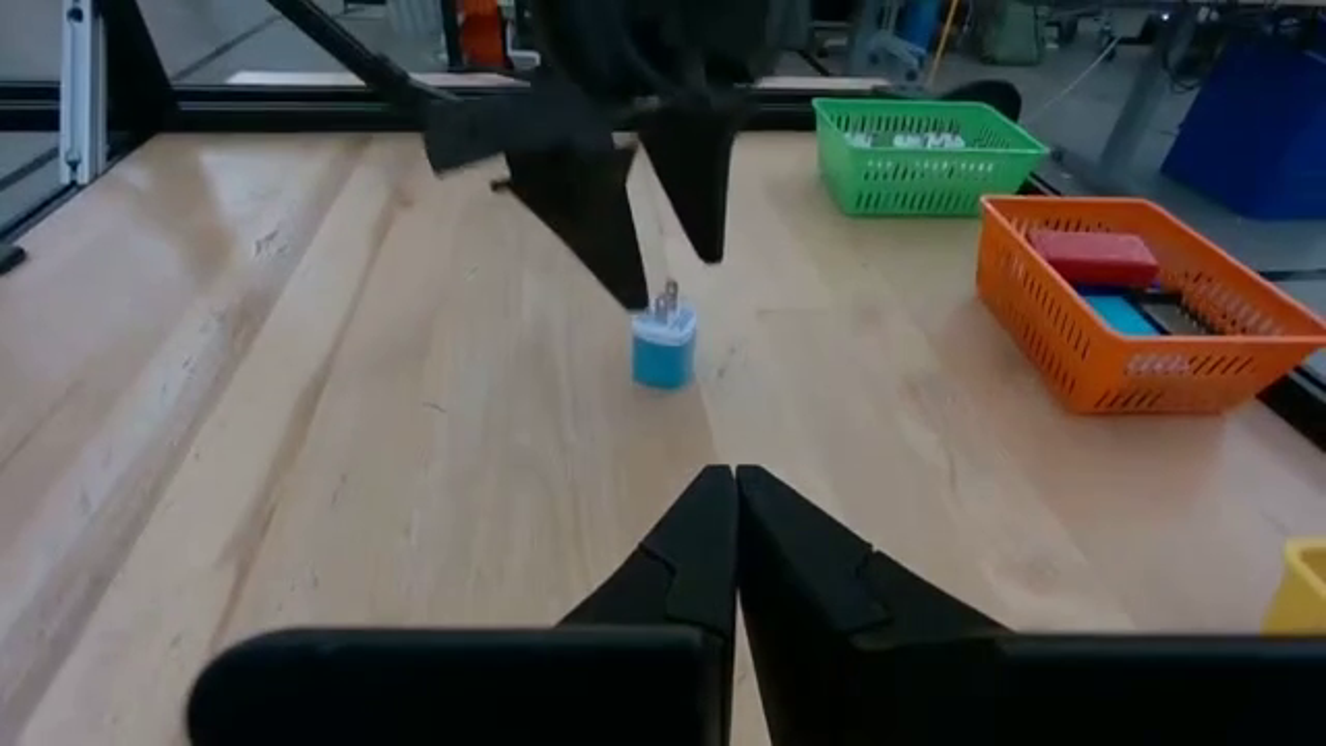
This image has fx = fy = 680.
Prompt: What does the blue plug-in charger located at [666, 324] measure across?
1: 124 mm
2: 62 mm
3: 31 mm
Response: 3

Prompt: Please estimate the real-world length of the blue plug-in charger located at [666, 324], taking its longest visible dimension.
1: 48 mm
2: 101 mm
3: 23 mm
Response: 1

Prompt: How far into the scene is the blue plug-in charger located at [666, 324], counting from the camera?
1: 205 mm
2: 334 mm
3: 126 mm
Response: 2

